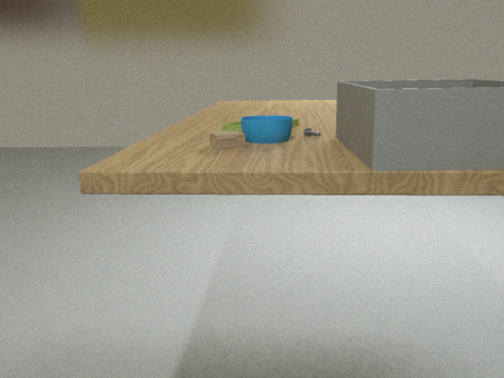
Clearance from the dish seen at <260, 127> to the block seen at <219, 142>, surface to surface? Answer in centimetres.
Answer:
2 cm
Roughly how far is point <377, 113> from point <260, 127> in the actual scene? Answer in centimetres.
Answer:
26 cm
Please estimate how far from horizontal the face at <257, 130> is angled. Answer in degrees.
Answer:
84°
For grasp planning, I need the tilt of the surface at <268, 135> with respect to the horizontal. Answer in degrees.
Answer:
78°
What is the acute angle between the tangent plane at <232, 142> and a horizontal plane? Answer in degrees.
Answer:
90°
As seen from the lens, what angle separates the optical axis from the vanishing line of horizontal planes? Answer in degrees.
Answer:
14°
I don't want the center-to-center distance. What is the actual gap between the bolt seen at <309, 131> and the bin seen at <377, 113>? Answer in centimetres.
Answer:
3 cm
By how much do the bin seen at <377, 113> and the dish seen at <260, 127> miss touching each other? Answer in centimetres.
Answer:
8 cm
